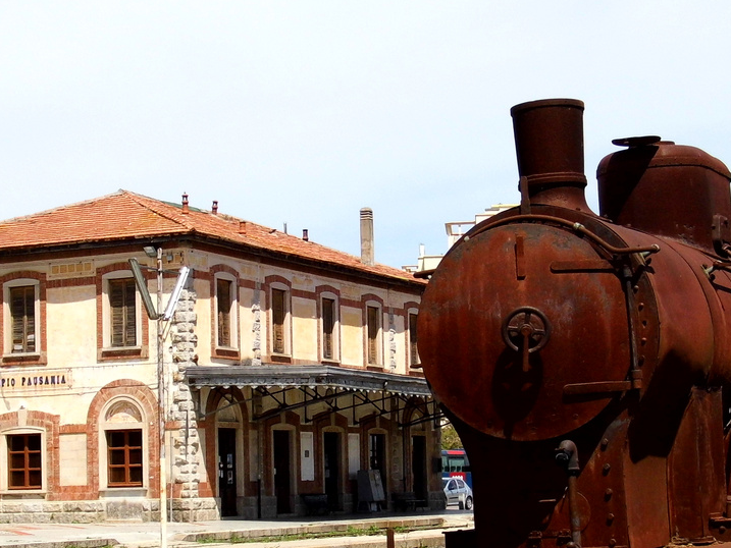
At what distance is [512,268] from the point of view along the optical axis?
7616 millimetres

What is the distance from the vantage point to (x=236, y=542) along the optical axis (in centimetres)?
2718

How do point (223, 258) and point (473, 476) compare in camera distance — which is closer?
point (473, 476)

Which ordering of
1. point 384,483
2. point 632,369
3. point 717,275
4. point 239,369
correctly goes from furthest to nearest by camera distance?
point 384,483, point 239,369, point 717,275, point 632,369

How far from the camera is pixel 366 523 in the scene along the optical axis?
33.9m

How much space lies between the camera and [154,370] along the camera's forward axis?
3357 cm

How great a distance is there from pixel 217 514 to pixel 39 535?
573cm

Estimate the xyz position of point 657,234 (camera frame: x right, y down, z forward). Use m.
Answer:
(1.82, -0.24, 8.93)

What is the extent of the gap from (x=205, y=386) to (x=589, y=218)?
2604 centimetres

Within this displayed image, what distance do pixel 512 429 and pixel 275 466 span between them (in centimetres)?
2880

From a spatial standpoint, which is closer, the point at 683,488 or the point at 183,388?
the point at 683,488

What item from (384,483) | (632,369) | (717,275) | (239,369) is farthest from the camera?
(384,483)

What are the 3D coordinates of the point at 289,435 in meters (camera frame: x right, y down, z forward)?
(-1.98, 4.19, 36.38)

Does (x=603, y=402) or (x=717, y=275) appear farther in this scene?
(x=717, y=275)

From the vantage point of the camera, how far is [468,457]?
795 cm

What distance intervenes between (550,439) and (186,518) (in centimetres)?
2619

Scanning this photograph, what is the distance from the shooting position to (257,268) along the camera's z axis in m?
36.2

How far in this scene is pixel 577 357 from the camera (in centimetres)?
732

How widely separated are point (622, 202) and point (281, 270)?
28240 millimetres

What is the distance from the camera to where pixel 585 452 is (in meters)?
7.32

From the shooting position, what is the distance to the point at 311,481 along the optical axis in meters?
37.1

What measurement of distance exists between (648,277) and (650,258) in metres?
0.18

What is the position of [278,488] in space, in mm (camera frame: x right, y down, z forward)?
(-2227, 5515, 36000)
